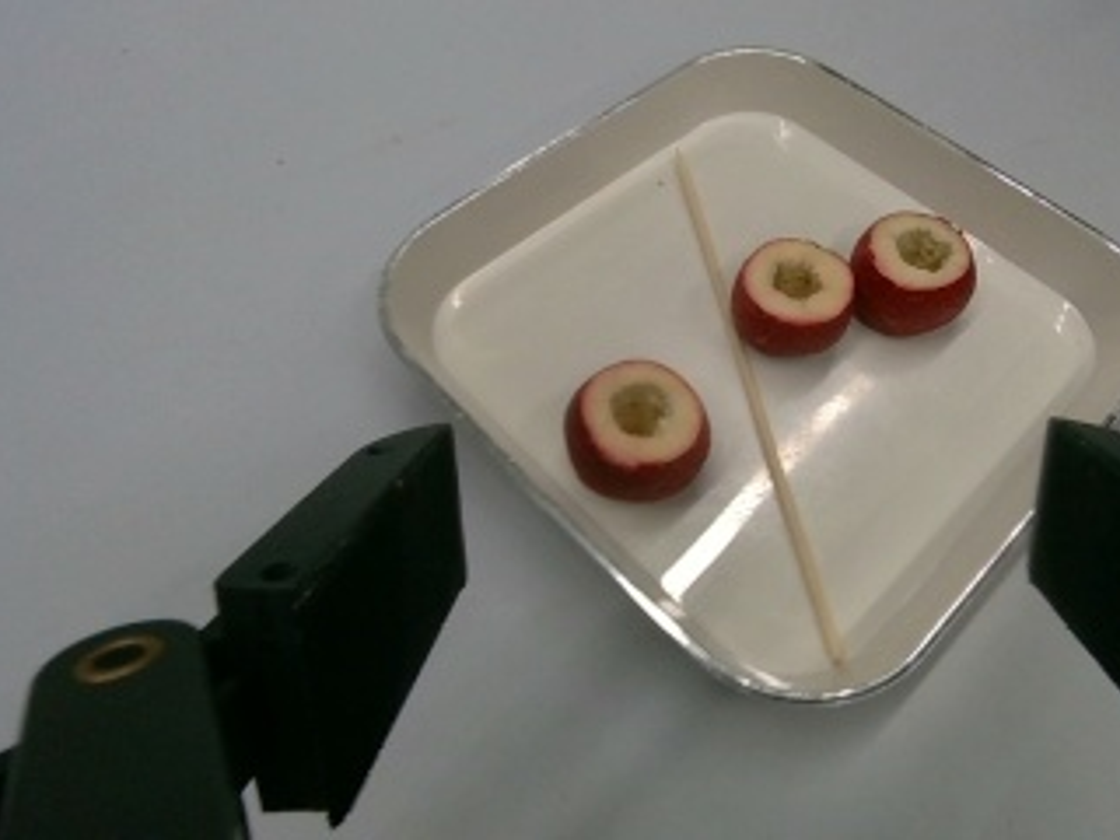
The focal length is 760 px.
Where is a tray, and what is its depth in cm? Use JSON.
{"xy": [547, 285], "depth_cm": 20.1}
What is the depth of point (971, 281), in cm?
18.5
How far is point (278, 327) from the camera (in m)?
0.19
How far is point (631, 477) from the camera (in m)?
0.15
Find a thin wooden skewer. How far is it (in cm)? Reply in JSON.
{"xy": [831, 635], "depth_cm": 15.7}
